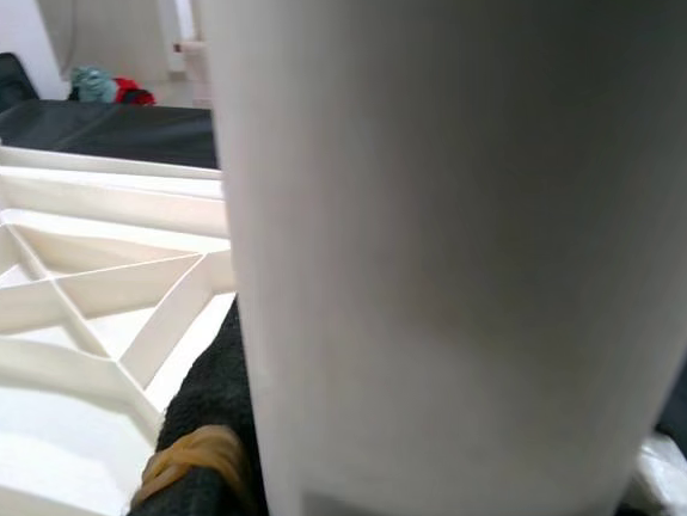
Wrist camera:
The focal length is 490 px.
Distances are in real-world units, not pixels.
The distance of the point at (686, 478) from the point at (275, 172) is about 71 millimetres.
Looking through the camera, the point at (343, 432) is about 65 millimetres away.
The photo places the point at (106, 406) at a depth of 229 millimetres.
The range from the camera to the point at (172, 229) is 356 millimetres.
The camera sees the point at (275, 172) at a depth of 54 millimetres.
